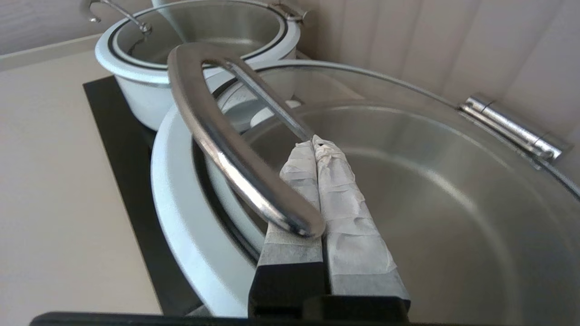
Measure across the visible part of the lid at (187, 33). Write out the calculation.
Real size ≈ 29.6 cm
Edges: (110, 43), (285, 21)
Size in the image = √((285 - 110)² + (43 - 21)²) = 176 px
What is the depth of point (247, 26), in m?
0.60
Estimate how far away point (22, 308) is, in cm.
30.8
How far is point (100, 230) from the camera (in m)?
0.37
